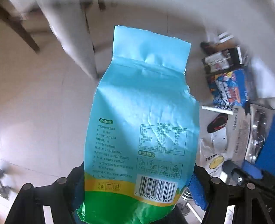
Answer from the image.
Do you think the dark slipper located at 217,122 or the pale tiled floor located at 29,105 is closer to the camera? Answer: pale tiled floor
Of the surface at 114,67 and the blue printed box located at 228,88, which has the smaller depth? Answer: surface at 114,67
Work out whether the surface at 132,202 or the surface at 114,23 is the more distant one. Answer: surface at 114,23
